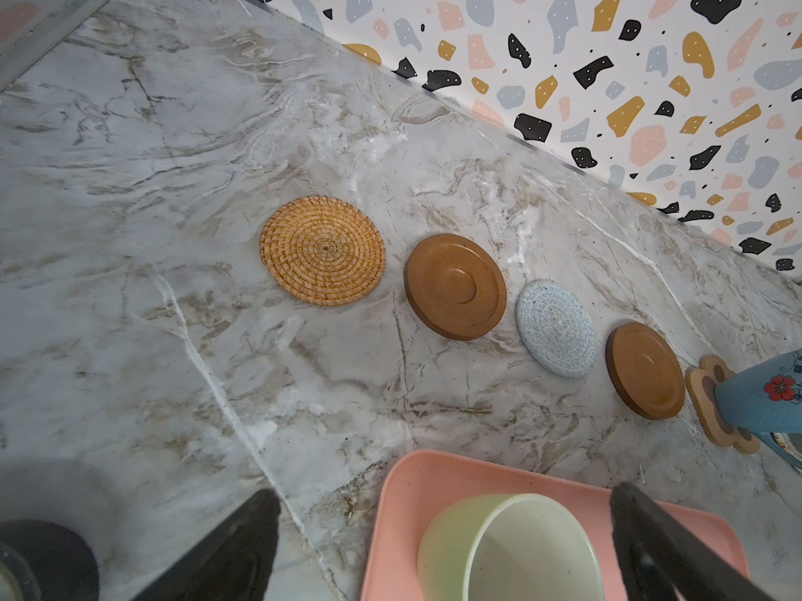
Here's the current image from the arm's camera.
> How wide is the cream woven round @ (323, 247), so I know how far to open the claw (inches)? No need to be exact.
~4 in
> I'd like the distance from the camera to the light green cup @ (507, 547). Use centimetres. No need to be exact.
~24 cm
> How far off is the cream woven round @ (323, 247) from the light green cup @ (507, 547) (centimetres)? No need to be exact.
~27 cm
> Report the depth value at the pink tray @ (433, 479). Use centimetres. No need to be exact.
~27 cm
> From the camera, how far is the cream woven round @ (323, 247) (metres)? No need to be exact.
~0.31 m
